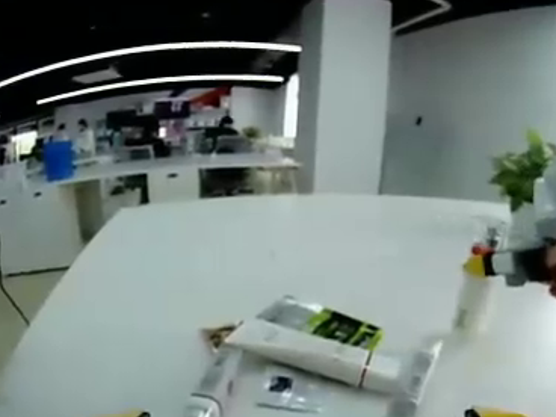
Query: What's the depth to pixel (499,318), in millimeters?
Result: 400mm
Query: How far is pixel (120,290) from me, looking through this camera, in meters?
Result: 0.480m
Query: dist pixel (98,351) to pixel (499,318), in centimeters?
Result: 58.9cm
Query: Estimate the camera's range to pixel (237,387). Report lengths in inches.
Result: 11.1in
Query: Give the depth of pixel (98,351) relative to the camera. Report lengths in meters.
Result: 0.325m
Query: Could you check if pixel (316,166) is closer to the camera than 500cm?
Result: yes
